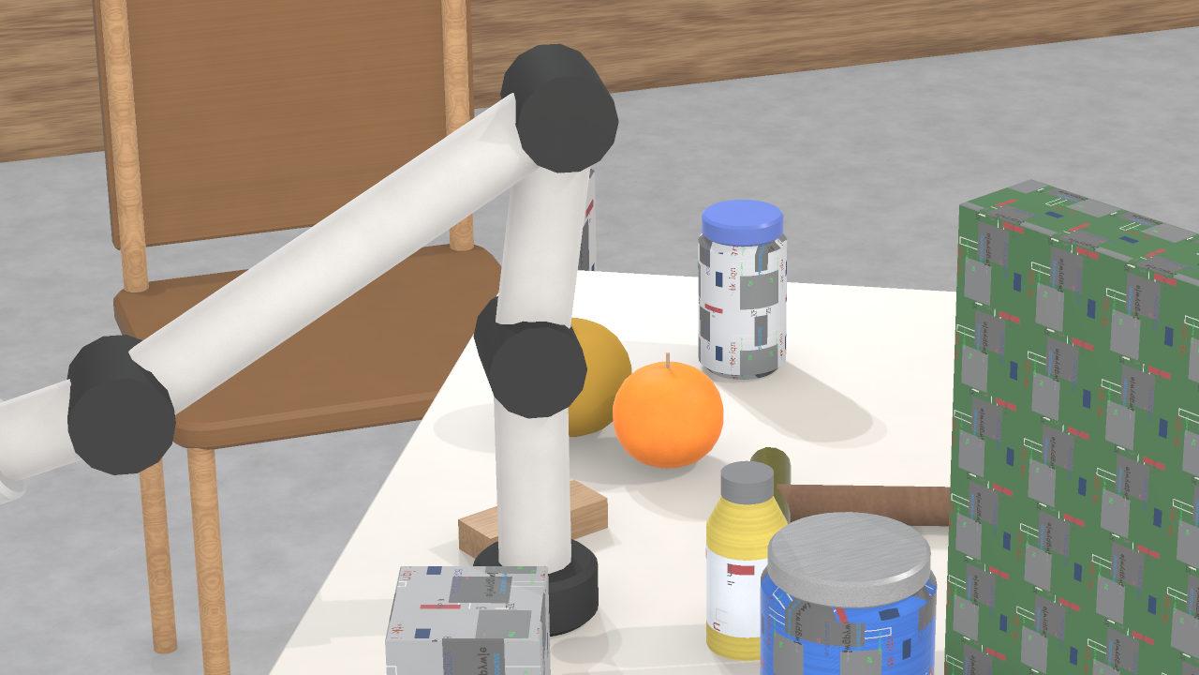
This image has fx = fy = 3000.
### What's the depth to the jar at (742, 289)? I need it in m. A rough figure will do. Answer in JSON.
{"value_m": 2.0}

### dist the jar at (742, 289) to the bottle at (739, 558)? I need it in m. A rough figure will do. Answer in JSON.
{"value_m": 0.4}

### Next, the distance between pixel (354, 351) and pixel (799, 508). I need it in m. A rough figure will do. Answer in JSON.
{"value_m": 1.4}

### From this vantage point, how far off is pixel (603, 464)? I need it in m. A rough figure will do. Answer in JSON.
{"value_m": 2.0}

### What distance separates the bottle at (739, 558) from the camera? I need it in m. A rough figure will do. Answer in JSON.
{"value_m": 1.7}

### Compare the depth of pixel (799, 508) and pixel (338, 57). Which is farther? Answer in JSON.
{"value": "pixel (338, 57)"}

